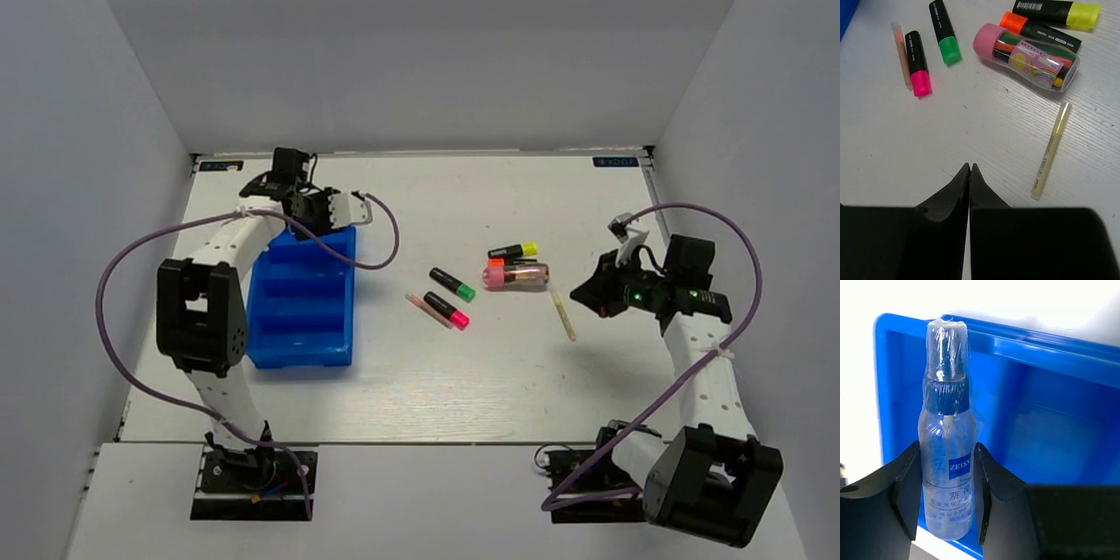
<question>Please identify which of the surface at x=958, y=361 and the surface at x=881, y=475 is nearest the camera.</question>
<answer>the surface at x=881, y=475</answer>
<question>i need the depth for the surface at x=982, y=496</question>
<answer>8.4 centimeters</answer>
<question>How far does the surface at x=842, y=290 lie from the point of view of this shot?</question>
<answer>24.7 centimeters</answer>
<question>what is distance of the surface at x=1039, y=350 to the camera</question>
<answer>11.8 centimeters</answer>
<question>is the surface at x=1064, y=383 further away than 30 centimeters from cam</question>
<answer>nope</answer>
